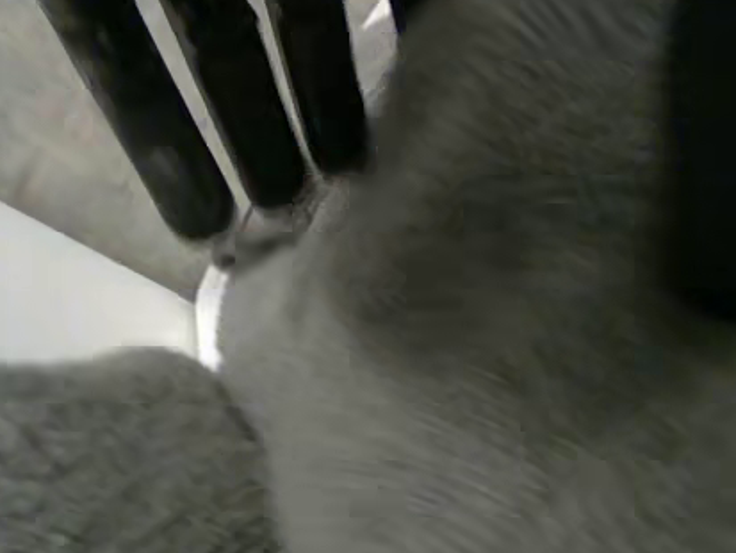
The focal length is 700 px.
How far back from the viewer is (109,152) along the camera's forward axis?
49.6 centimetres

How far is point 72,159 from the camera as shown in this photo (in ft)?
1.611

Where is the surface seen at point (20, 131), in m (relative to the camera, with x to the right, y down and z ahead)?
(-0.232, -0.097, 0.477)

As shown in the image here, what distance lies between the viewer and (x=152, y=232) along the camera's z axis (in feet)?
1.706

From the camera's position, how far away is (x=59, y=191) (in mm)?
496

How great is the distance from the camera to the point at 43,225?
482mm

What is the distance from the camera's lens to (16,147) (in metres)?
0.480

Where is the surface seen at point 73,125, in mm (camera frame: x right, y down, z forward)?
(-199, -103, 484)

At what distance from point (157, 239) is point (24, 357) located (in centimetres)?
19.4

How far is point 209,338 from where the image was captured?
441 millimetres

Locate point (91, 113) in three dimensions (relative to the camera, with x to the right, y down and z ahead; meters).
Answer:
(-0.188, -0.111, 0.485)

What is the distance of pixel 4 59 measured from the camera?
462mm

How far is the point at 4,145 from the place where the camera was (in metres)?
0.478
